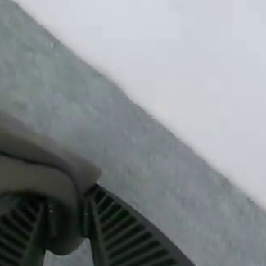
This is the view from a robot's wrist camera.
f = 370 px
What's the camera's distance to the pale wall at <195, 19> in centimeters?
It's roughly 34.2cm from the lens.

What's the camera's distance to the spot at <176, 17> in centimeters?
It's roughly 34.5cm from the lens.

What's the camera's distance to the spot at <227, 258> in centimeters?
It's roughly 46.5cm from the lens.

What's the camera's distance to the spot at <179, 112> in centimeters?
It's roughly 43.8cm from the lens.

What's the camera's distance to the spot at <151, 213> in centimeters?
It's roughly 41.2cm from the lens.

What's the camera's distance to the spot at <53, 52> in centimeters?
It's roughly 38.8cm from the lens.

